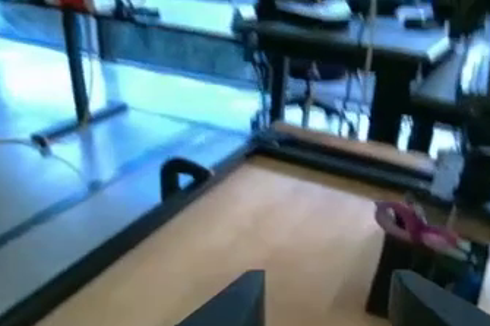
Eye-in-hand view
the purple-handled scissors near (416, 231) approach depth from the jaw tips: 31.1 cm
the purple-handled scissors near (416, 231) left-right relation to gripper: right
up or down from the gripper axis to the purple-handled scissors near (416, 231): down
